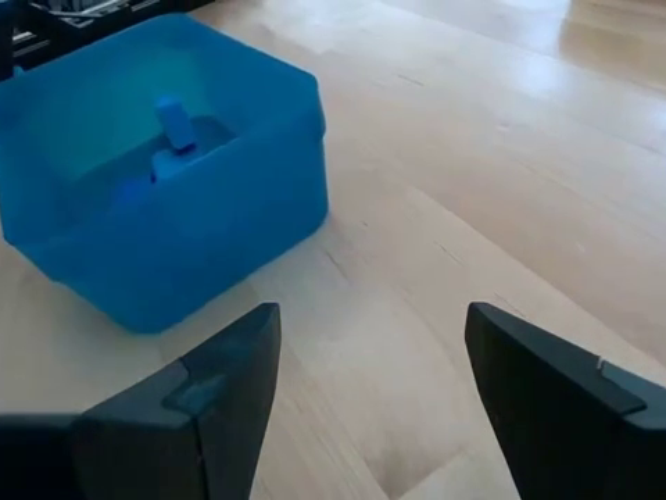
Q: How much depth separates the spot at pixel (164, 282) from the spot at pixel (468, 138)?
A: ~6.3 cm
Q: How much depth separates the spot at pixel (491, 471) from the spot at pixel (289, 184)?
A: ~6.1 cm
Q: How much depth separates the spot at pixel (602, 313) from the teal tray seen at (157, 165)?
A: ~10.8 cm
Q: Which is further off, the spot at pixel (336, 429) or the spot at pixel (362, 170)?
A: The spot at pixel (362, 170)
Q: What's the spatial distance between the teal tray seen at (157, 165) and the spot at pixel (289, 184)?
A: ~11.4 cm
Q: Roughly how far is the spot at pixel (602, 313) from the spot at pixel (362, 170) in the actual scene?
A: ~13.8 cm
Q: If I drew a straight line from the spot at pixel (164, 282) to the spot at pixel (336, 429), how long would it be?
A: ~9.1 cm
